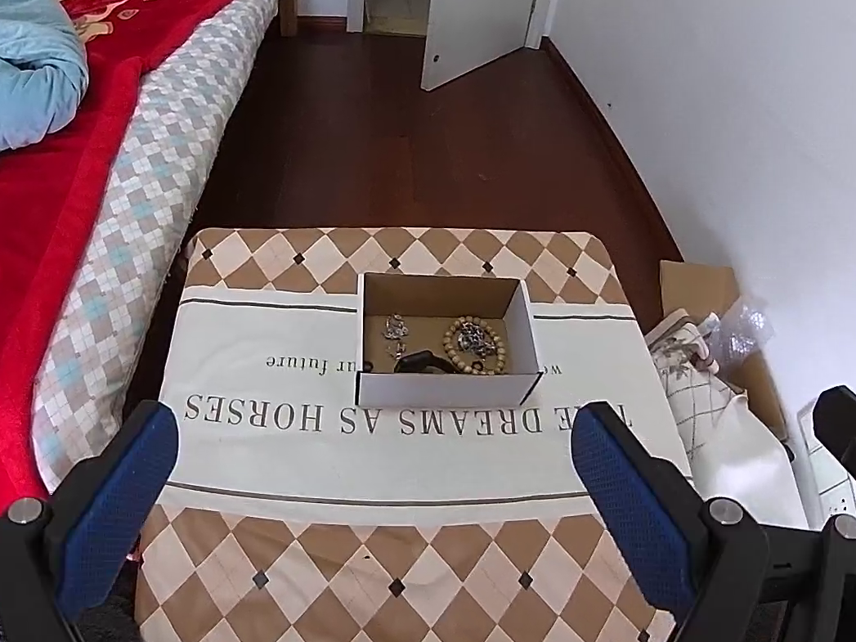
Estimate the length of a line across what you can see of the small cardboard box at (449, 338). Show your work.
True size ≈ 14.1 cm
Endpoints: (448, 407), (451, 276)
Size in pixels = √((451 - 448)² + (407 - 276)²) = 131 px
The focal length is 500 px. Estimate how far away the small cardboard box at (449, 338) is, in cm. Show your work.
Depth = focal length · true size / size in pixels = 500 · 14.1 / 131 = 53.8 cm
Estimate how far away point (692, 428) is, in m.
0.737
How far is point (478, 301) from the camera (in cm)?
56.2
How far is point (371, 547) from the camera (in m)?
0.403
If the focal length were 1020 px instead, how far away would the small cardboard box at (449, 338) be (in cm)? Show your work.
Depth = focal length · true size / size in pixels = 1020 · 14.1 / 131 = 109.8 cm
